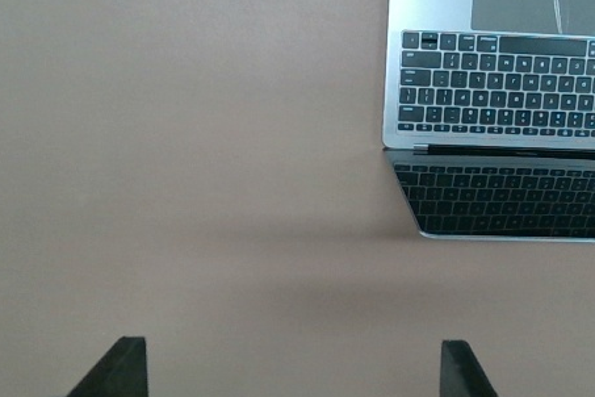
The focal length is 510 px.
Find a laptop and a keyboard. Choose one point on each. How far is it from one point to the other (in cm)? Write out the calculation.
Laptop: pixel (531, 53), depth ≈ 51.8 cm
Keyboard: pixel (464, 80), depth ≈ 51.9 cm
Offset across the image ≈ 7.4 cm
Depth offset = 51.9 - 51.8 = 0.1 cm
Straight-line distance = √(offset across the image² + depth offset²) = √(7.4² + 0.1²) = 7.4 cm
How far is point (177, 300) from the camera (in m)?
0.547
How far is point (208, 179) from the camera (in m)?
0.529
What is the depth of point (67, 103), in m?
0.512
